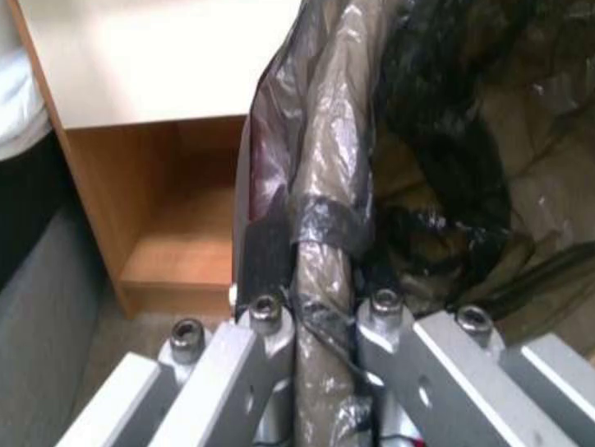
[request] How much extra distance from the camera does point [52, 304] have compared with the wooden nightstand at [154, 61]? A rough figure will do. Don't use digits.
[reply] ten centimetres
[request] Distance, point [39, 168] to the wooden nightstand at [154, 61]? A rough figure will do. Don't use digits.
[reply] twenty centimetres
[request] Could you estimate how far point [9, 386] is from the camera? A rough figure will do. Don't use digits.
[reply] forty-four centimetres
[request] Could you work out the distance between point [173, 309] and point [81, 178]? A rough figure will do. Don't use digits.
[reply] twenty-one centimetres
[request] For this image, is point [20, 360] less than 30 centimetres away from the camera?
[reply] no
